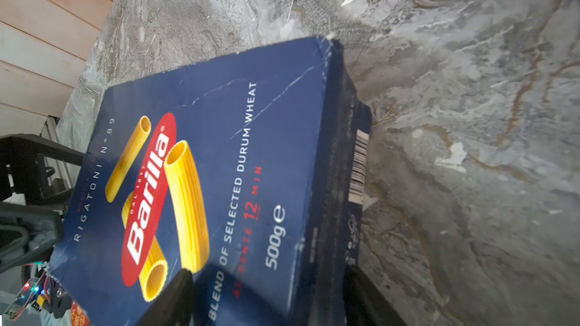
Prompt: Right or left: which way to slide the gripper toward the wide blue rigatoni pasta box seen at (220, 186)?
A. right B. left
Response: B.

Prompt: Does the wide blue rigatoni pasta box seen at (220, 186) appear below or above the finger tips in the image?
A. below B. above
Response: B.

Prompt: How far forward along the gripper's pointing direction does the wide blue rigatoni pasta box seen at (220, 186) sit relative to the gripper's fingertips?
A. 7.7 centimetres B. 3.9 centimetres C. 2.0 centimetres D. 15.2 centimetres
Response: C.

